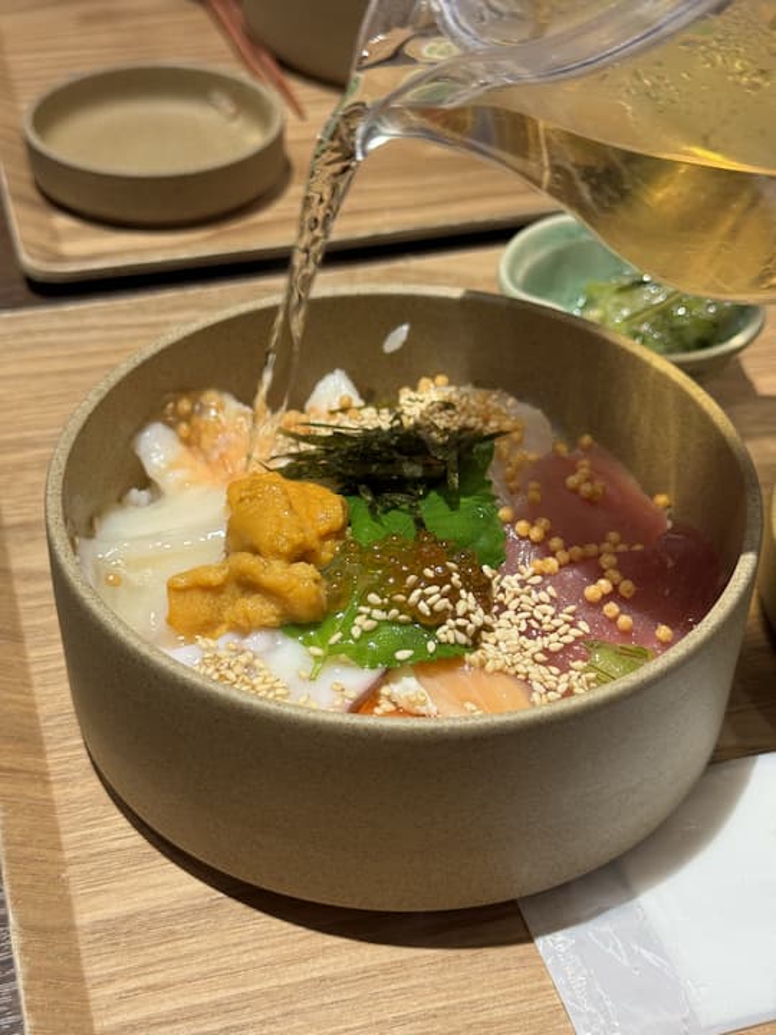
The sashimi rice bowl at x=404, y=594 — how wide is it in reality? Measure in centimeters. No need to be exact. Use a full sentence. The sashimi rice bowl at x=404, y=594 has a width of 17 centimeters.
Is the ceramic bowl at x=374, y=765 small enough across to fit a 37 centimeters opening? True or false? true
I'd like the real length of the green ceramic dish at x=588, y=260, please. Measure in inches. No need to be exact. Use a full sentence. Based on the photo, the length of the green ceramic dish at x=588, y=260 is estimated at 3 inches.
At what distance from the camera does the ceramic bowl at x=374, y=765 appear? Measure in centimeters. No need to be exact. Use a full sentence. From where the picture was taken, the ceramic bowl at x=374, y=765 is about 42 centimeters away.
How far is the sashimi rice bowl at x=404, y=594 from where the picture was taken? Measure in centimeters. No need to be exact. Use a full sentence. The sashimi rice bowl at x=404, y=594 appears at a camera distance of 48 centimeters.
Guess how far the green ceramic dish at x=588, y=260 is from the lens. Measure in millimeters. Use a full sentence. The green ceramic dish at x=588, y=260 is at a depth of 662 millimeters.
